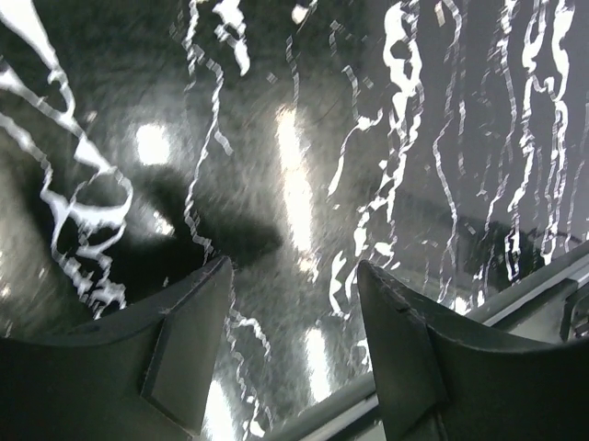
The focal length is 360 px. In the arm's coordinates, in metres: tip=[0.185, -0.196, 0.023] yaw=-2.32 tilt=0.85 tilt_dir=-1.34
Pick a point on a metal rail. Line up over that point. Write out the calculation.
Metal rail: at (534, 285)
Spot straight below the gripper: (269, 259)
Offset right in the picture ≈ 0.276 m
Offset up in the picture ≈ -0.067 m
Picture right, in the arm's axes = (cos(yaw), sin(yaw)) = (cos(-2.32), sin(-2.32)) = (-0.681, -0.732)
Picture up, in the arm's axes = (-sin(yaw), cos(yaw)) = (0.732, -0.681)
Move = offset right · picture right + offset up · picture up = 0.276 · (-0.681, -0.732) + (-0.067) · (0.732, -0.681) = (-0.237, -0.156) m
Target = tip + move = (0.185, -0.196) + (-0.237, -0.156) = (-0.052, -0.352) m
Distance to move = √((-0.237)² + (-0.156)²) = 0.284 m
Lined up before moving (within 0.02 m)? 0.284 ≥ 0.02, so no
